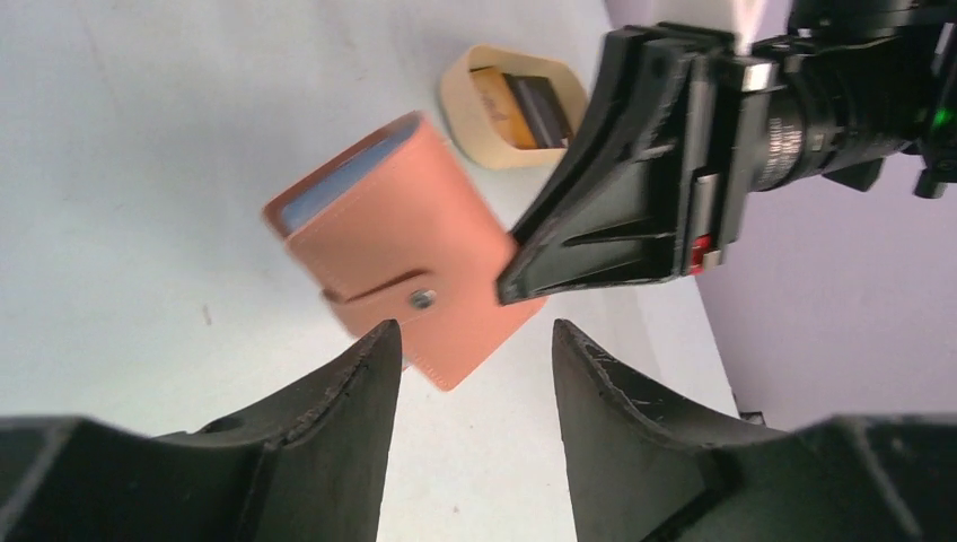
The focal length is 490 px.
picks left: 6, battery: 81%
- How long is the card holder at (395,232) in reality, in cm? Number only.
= 10.9
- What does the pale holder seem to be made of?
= It seems to be made of smooth, cream-coloured plastic.
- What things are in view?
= An orange wallet-like case with a snap, a cream holder with cards or similar flat items in it, a black robot gripper, and two dark gripper fingers at the bottom edge, over a pale surface.
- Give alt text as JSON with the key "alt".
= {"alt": "A black robot gripper at an orange snap-fastened case on a pale surface, seen from between two dark gripper fingers."}
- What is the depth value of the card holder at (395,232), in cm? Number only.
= 18.1
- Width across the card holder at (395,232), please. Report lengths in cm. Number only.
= 7.4
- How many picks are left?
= There are 6 picks left.
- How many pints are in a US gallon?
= 8 pints
